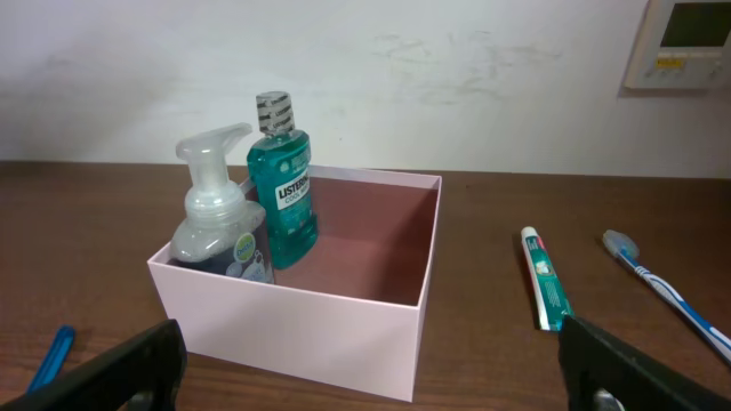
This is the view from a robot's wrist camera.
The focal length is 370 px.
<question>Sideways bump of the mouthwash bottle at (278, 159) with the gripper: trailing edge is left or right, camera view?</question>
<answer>Right.</answer>
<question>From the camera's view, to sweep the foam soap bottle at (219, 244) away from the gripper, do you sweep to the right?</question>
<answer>No.</answer>
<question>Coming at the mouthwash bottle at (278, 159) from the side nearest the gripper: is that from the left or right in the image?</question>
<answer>Right.</answer>
